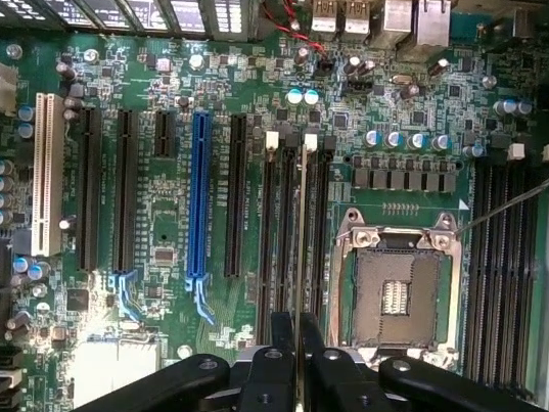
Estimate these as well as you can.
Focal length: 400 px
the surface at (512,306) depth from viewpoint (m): 0.241
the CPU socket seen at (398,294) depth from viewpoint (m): 0.237
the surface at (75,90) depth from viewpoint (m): 0.217
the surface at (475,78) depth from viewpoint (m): 0.237
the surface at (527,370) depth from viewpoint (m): 0.243
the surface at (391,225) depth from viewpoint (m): 0.236
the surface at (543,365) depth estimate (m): 0.242
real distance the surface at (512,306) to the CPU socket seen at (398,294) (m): 0.070
